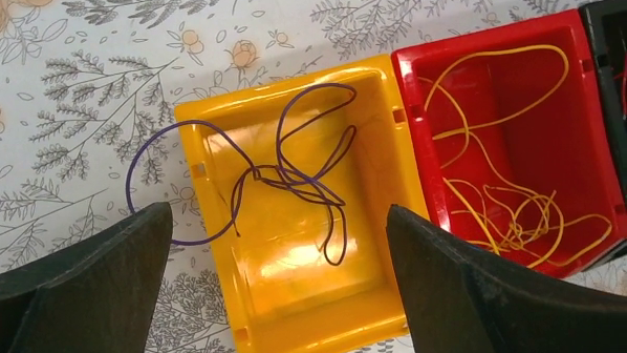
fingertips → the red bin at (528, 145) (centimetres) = 22.9
